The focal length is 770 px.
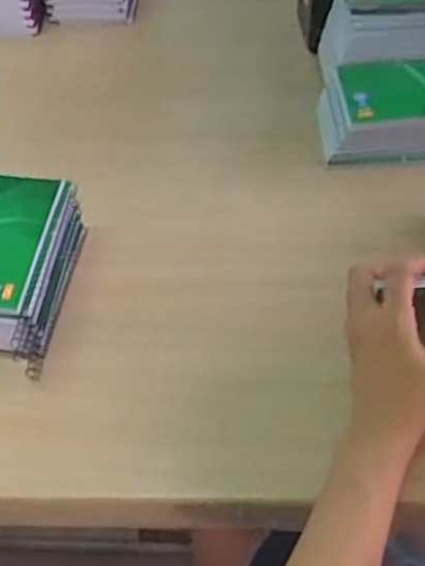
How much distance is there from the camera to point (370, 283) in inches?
22.94

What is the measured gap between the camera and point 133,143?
0.82 meters

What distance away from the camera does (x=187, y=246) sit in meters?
0.72

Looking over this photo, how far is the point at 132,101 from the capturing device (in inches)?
33.72

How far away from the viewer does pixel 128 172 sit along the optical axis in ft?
2.60

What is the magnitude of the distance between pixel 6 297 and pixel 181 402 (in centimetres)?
15.9

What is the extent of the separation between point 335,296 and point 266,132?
0.24m

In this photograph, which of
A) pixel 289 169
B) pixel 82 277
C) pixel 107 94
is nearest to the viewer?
pixel 82 277

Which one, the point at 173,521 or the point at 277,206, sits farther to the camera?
the point at 277,206

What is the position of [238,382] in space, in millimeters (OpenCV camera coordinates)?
(21, 80, 619)

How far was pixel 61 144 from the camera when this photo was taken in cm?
80.7

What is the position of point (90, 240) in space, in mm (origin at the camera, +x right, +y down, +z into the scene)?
(-115, -40, 721)

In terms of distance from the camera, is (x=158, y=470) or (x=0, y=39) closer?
(x=158, y=470)

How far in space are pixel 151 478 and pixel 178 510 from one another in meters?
0.03

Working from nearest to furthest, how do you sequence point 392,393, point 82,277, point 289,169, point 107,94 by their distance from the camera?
point 392,393, point 82,277, point 289,169, point 107,94

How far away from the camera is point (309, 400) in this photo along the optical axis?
1.992 ft

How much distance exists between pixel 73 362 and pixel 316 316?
20.9 centimetres

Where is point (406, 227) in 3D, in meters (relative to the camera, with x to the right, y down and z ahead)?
(0.183, -0.052, 0.729)

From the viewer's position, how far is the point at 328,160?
782 millimetres

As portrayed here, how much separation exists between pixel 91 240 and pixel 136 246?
0.141 feet

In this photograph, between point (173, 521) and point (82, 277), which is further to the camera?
point (82, 277)

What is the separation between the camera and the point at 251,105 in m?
0.85

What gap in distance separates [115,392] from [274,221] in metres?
0.23
